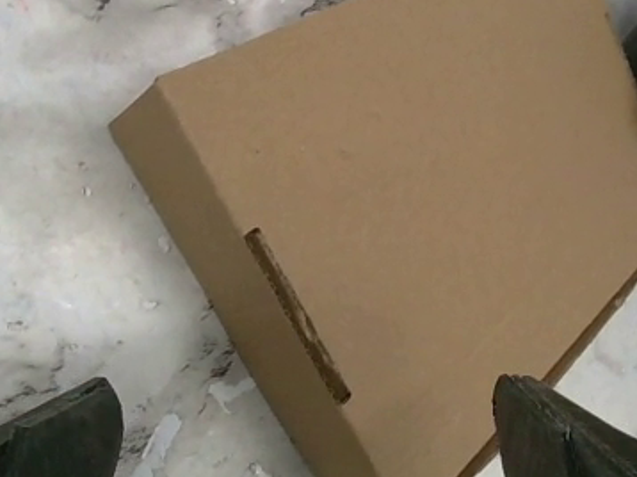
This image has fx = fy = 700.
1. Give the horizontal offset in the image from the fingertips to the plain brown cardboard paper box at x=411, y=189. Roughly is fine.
3 cm to the right.
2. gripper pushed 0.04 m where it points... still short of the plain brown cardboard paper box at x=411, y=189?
Yes.
